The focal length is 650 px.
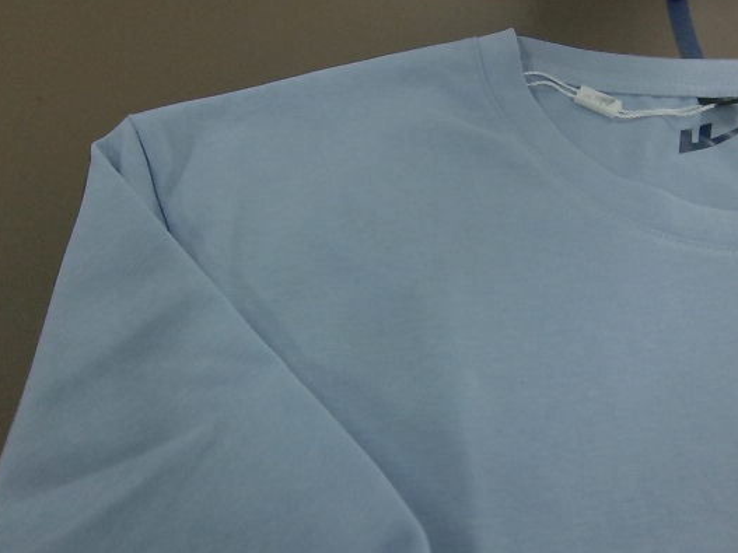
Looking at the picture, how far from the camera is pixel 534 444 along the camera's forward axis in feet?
0.666

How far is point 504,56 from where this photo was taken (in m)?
0.283

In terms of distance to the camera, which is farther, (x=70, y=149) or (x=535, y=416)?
(x=70, y=149)

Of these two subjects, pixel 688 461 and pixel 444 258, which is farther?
pixel 444 258

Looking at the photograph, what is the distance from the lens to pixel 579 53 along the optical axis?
287mm

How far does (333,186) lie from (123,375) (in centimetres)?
10.1

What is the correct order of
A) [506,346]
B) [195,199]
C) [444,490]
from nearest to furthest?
[444,490], [506,346], [195,199]

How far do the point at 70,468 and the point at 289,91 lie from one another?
165mm

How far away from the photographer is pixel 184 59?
0.283 meters

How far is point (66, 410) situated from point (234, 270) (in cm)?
7.0

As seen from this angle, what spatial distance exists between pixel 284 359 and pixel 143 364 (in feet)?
0.150

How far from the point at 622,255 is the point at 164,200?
17.1cm

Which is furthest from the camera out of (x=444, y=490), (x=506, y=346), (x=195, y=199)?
(x=195, y=199)

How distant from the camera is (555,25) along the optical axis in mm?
297

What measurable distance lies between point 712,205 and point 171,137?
0.211 metres

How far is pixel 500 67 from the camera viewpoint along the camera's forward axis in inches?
11.02

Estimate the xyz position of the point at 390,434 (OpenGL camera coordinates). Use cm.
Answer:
(0.7, -5.0, -20.4)

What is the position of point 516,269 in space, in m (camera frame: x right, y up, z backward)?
(0.053, 0.003, -0.234)

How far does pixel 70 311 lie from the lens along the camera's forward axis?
8.64 inches

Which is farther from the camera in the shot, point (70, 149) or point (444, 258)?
point (70, 149)

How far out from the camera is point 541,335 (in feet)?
0.728

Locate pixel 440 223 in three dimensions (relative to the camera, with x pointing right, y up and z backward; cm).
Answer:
(2.7, 2.0, -24.3)

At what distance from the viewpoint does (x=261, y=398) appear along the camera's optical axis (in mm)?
207
